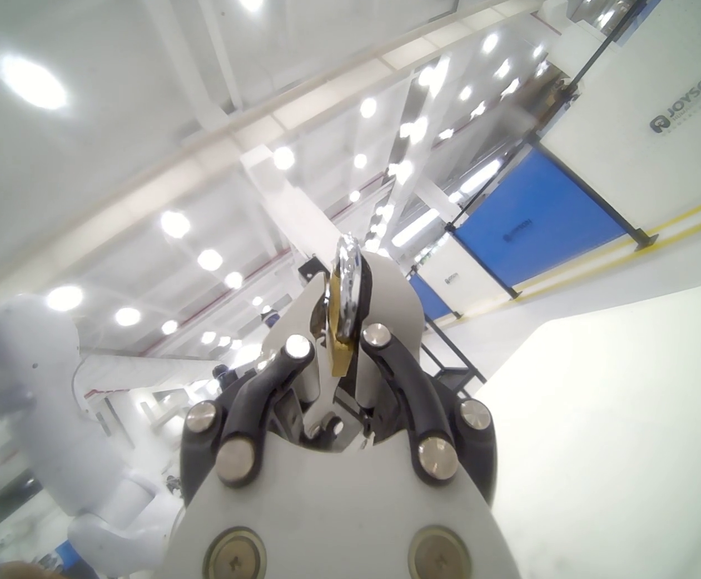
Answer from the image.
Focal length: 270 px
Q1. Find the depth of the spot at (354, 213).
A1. Around 5.466 m.

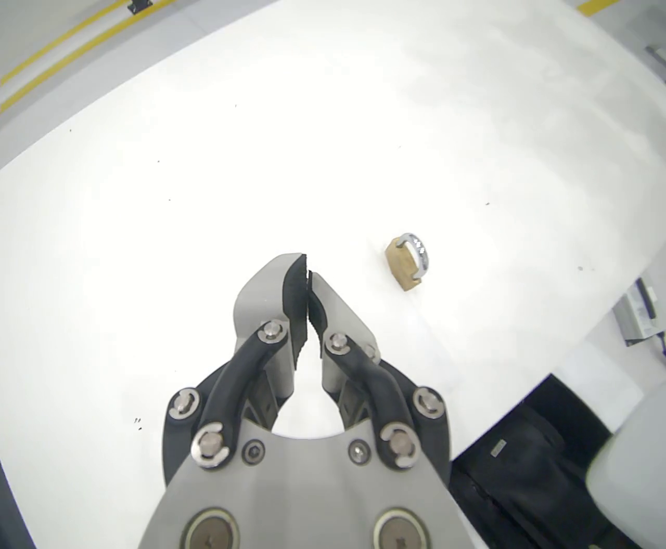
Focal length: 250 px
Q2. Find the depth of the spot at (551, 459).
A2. Around 0.463 m.

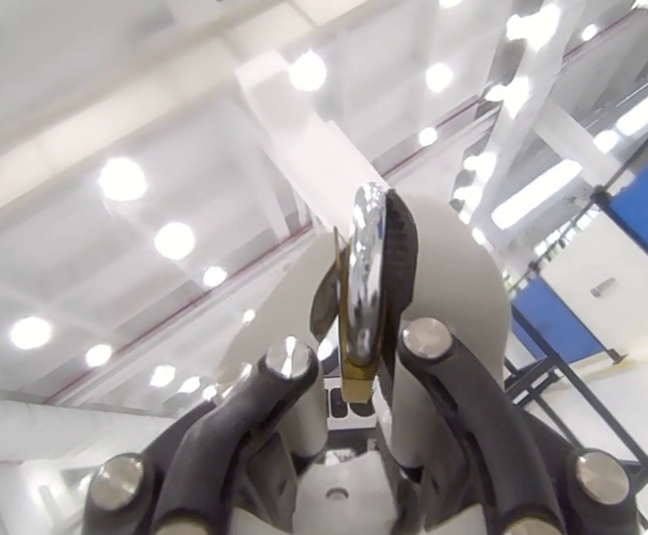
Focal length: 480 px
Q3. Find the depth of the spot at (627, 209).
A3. Around 2.903 m.

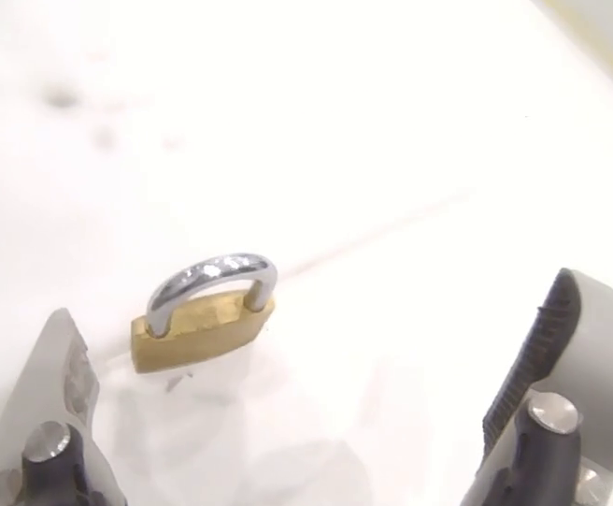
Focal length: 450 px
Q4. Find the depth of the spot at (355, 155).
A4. Around 0.247 m.

